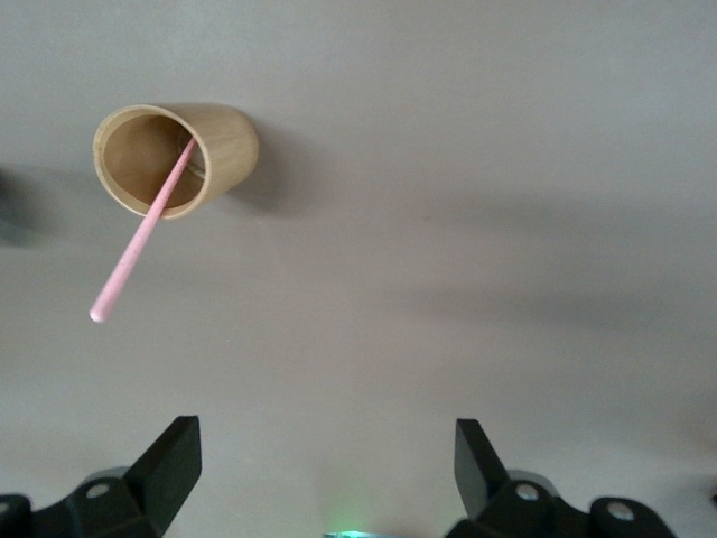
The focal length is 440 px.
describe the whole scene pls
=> A light gray surface fills most of the view, with soft shadows on it. Toward the upper left is a tan cylindrical cup with a pink stick leaning out of its opening. Two black gripper fingers come in from the bottom, and a small glowing green-blue item is cut off at the bottom edge between them.
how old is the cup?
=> Can't tell its age from a photo.
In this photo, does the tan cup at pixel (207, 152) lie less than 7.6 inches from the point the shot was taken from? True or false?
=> false
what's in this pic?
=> A tan, wooden-looking cup with a pink stick poking out of it on a plain gray surface, with black gripper fingers at the bottom edge.
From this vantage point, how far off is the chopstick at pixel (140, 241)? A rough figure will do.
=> roughly 11 inches
